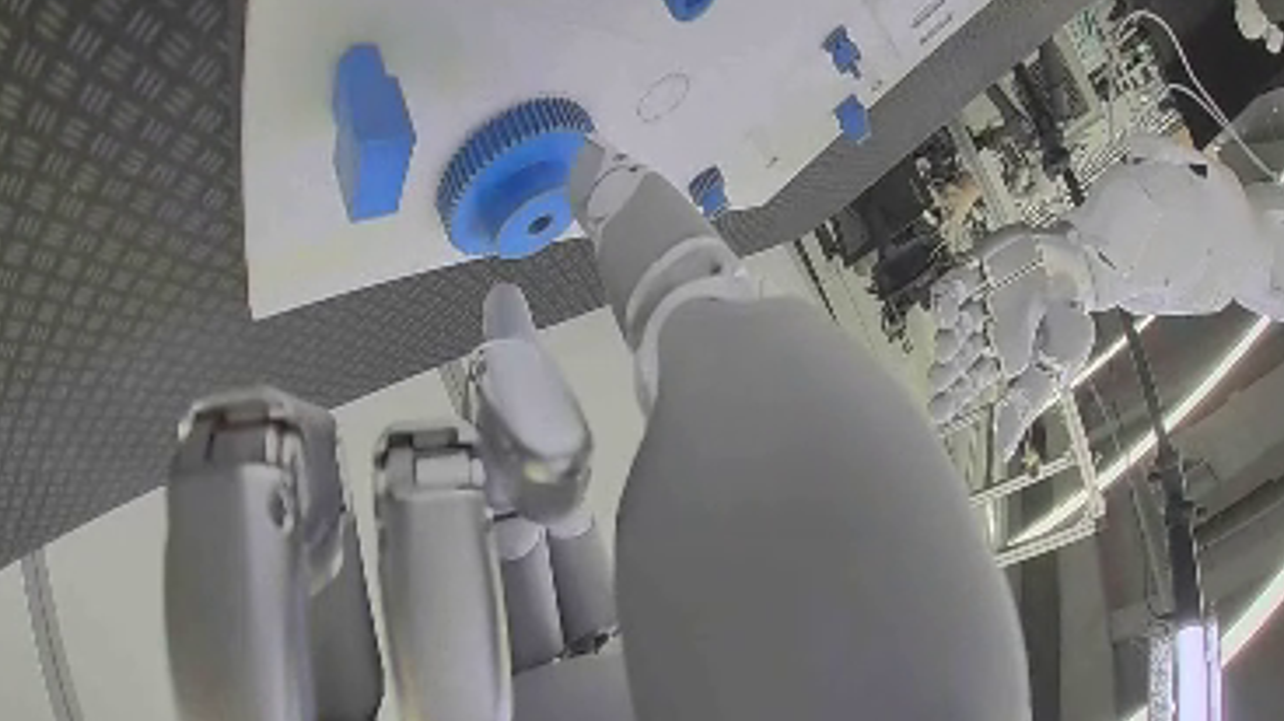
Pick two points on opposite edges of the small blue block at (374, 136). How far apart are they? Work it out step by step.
True size ≈ 3.1 cm
Opposite edges: (370, 46), (379, 214)
Size in pixels = sqrt((379 - 370)^2 + (214 - 46)^2) = 168 px
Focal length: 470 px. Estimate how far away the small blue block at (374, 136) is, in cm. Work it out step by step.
Depth = focal length * true size / size in pixels = 470 * 3.1 / 168 = 8.7 cm
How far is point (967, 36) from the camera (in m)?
0.312
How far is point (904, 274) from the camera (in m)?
1.856
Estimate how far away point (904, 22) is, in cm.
21.2
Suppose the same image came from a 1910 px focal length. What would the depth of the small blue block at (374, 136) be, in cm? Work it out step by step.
Depth = focal length * true size / size in pixels = 1910 * 3.1 / 168 = 35.2 cm
